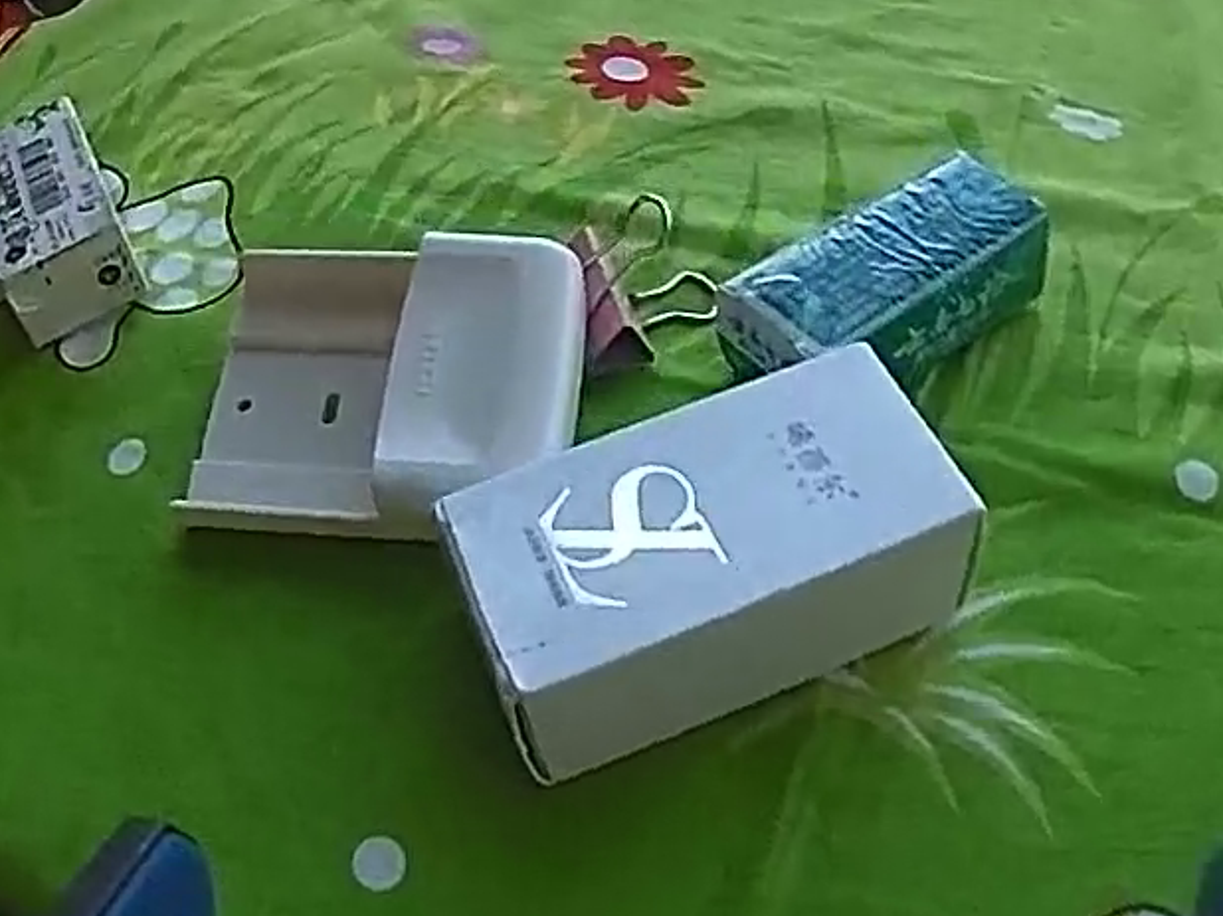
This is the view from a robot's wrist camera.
Set the gripper width for the small labelled white box located at x=715, y=556: how wide is it? 52 millimetres or so.
Compute the depth of the small labelled white box located at x=715, y=556 in camera coordinates. 193 millimetres.
the depth at the white plastic holder located at x=319, y=458? Looks like 247 millimetres.
how long the small labelled white box located at x=715, y=556 is? About 83 millimetres.
Give me the range from the camera to the teal box located at x=946, y=252. The depth is 245 millimetres.
